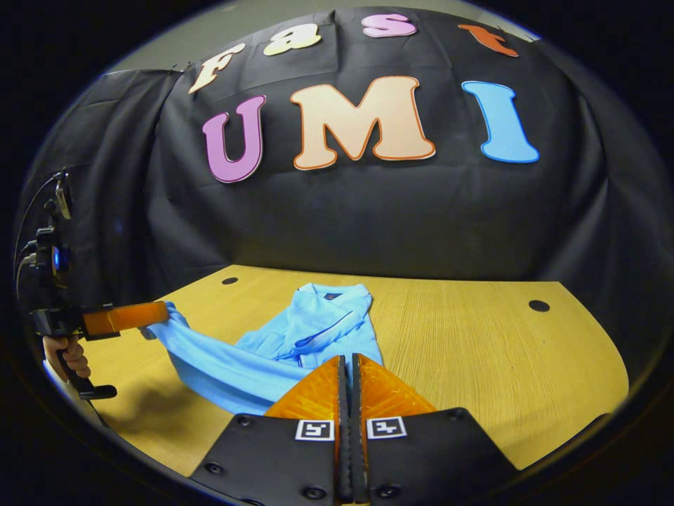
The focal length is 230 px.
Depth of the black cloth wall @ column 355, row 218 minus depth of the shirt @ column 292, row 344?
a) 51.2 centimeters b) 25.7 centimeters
b
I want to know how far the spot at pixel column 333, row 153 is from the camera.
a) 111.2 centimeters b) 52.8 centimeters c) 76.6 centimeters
b
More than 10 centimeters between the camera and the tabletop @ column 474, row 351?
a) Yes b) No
a
